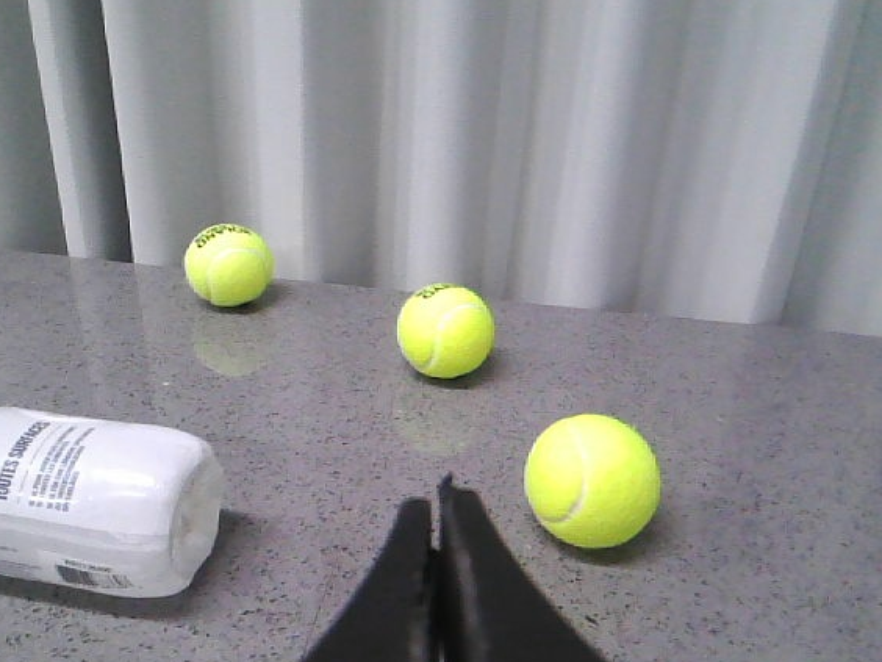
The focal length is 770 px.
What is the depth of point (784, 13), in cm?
57.0
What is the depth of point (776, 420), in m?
0.521
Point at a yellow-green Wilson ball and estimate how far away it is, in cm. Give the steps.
Position in the image: (593, 476)
Edge pixels: (524, 481), (659, 481)
Size in pixels = 659 − 524 = 135 px
Actual size ≈ 6.5 cm
Distance from the camera = focal length × actual size / size in pixels = 770 × 6.5 / 135 = 37.1 cm
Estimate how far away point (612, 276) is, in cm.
67.8
